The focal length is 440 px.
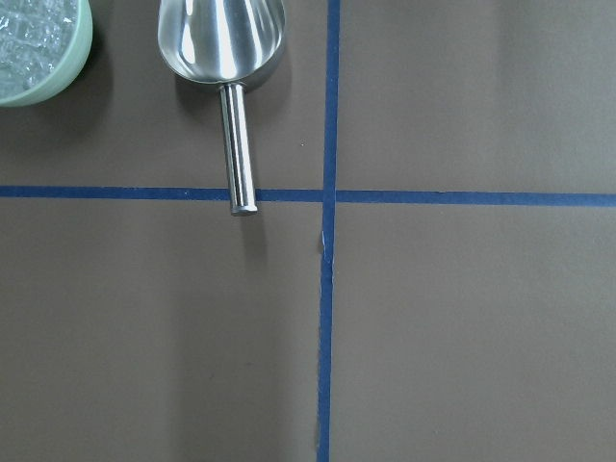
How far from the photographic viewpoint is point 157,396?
36.6cm

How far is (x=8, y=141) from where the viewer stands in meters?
0.378

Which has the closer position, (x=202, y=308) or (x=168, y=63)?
(x=168, y=63)

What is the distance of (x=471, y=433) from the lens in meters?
0.350

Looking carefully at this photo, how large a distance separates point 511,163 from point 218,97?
9.55 inches

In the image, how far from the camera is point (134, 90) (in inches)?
14.63

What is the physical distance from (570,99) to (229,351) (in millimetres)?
338

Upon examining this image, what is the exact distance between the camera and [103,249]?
0.371 m

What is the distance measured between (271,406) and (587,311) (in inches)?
10.26

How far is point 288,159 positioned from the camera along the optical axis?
0.363 meters

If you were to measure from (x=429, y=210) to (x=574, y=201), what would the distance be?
112mm

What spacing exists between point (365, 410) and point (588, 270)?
0.679 feet

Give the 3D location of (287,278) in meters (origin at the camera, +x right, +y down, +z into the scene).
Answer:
(-0.018, 0.040, 0.361)

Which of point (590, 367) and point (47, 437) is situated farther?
point (47, 437)

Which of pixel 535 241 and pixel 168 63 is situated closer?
pixel 168 63

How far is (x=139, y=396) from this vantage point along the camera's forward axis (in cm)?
36.7

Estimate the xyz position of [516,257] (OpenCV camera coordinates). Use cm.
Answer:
(16.3, 2.2, 35.1)

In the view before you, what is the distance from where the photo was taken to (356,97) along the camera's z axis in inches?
14.18

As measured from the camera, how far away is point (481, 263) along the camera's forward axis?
352mm

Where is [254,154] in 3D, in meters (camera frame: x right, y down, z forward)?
(-0.045, -0.061, 0.364)

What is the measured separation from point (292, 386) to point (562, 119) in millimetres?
302
